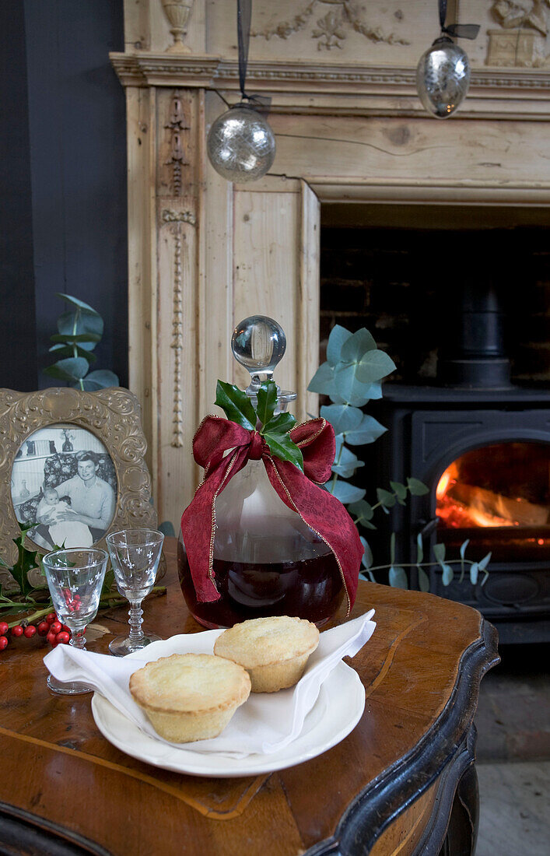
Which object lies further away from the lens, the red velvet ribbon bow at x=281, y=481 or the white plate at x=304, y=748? red velvet ribbon bow
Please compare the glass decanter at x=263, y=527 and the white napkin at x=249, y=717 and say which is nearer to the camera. white napkin
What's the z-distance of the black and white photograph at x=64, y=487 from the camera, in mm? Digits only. 963
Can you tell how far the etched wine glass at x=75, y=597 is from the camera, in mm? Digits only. 722
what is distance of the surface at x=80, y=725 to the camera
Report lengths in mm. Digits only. 662
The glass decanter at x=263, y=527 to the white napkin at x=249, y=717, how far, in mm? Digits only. 169
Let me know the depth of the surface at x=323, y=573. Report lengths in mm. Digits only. 768
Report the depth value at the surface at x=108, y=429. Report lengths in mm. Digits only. 981
